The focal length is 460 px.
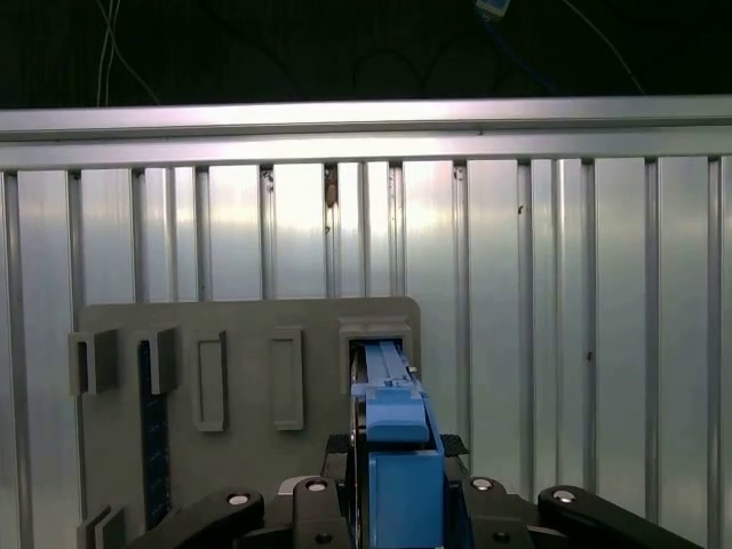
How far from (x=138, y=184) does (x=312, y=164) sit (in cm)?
11.1

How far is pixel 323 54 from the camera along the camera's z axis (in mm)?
1024

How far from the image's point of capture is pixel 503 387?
285 mm

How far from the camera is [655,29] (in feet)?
3.322

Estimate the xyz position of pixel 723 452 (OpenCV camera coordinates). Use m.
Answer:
(0.230, 0.110, 0.287)

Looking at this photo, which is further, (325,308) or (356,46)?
(356,46)

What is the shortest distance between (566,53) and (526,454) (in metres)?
1.025

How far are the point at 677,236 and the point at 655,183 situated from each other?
0.036 m

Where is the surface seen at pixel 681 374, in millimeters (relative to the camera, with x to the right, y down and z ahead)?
(202, 60, 286)

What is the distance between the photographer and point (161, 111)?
0.917 feet

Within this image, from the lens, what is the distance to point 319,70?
1.021 m

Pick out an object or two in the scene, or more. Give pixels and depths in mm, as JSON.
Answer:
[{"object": "disk", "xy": [395, 429], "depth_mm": 126}, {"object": "grey fixture", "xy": [247, 315], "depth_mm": 274}]

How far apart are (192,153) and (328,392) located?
169 millimetres

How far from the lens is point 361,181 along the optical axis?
283 millimetres

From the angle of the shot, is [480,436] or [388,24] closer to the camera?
[480,436]

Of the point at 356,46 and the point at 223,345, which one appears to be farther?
the point at 356,46

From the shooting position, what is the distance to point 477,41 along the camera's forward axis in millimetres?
1025

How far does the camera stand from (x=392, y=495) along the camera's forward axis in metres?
0.123
